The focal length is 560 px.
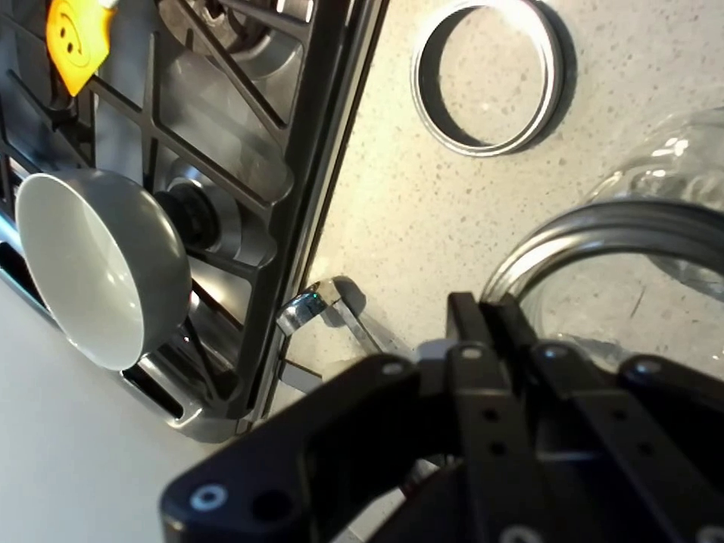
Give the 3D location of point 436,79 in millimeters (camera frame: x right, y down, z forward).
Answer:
(45, -115, 333)

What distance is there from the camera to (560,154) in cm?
30.8

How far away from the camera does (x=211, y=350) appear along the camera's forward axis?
615 millimetres

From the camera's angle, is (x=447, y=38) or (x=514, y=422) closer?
(x=514, y=422)

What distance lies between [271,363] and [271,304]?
86mm

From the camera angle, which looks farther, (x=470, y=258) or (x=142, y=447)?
(x=142, y=447)

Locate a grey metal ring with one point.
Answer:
[553,78]

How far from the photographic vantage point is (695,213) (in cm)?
14.1

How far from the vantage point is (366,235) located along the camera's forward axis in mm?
416

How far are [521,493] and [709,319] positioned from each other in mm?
261

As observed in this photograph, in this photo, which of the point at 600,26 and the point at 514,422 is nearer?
the point at 514,422

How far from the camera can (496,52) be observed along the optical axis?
307mm

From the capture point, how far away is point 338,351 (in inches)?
19.27

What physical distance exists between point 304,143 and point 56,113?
0.308 m

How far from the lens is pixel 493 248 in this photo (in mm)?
357

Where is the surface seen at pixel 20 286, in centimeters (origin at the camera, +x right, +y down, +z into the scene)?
(-39.9, 1.8, 66.3)

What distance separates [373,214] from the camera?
1.327ft

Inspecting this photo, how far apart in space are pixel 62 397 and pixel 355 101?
473mm
